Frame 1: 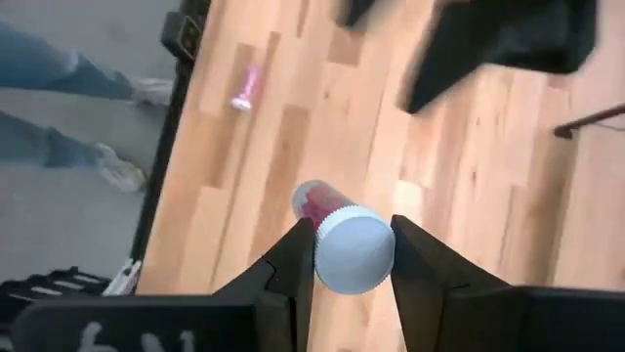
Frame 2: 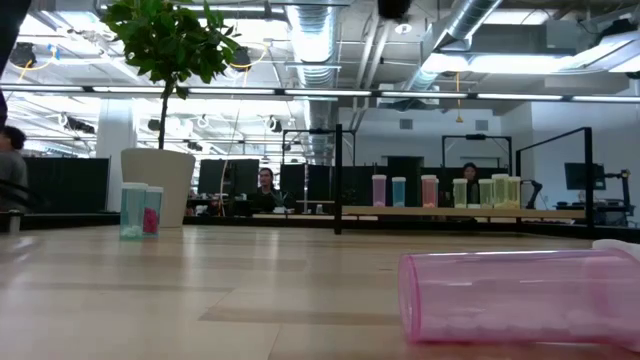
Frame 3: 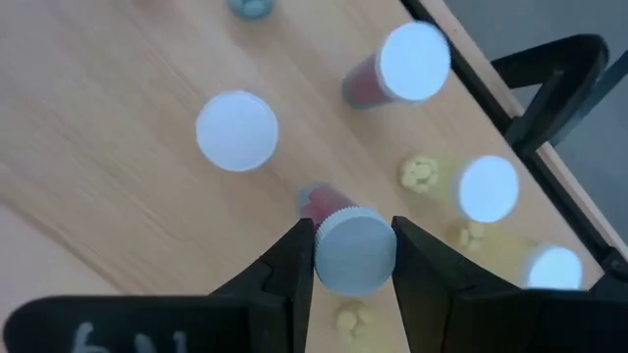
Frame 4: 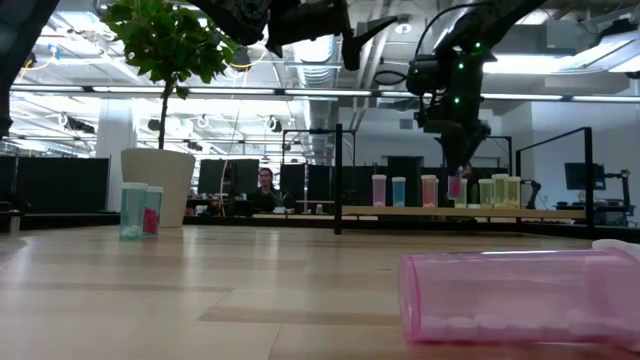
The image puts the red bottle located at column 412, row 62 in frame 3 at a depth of 110 millimetres.
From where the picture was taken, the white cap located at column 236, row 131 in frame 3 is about 103 millimetres away.
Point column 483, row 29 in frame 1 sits 151 millimetres from the camera.
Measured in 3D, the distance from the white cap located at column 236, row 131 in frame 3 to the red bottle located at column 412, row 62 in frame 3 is 64 millimetres.
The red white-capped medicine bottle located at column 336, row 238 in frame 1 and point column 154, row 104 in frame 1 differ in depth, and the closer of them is the red white-capped medicine bottle located at column 336, row 238 in frame 1.
